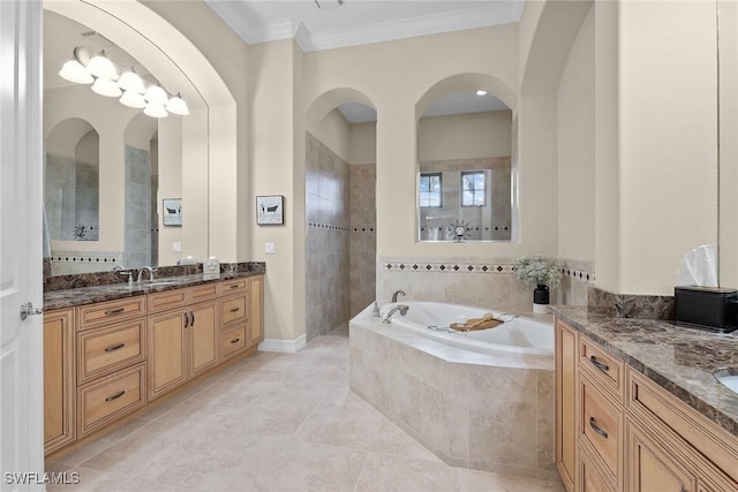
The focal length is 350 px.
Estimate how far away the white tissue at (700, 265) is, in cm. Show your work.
Opposite edges: (700, 245), (700, 286)
True size ≈ 15.9 cm
Size in pixels = 286 - 245 = 41 px
Distance from the camera = focal length * true size / size in pixels = 350 * 15.9 / 41 = 135.7 cm
